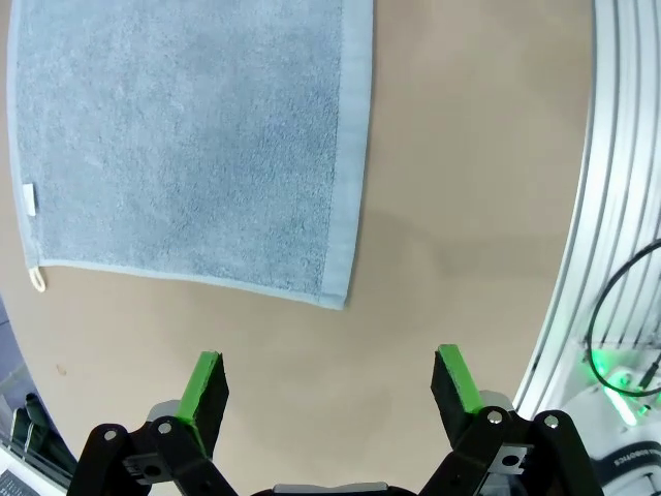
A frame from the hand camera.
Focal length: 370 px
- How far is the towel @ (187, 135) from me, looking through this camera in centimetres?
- 23.6 centimeters
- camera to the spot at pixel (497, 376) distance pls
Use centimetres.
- 25.9 centimeters
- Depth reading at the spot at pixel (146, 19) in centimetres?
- 20.7 centimeters
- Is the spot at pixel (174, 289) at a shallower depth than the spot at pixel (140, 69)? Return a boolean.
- false
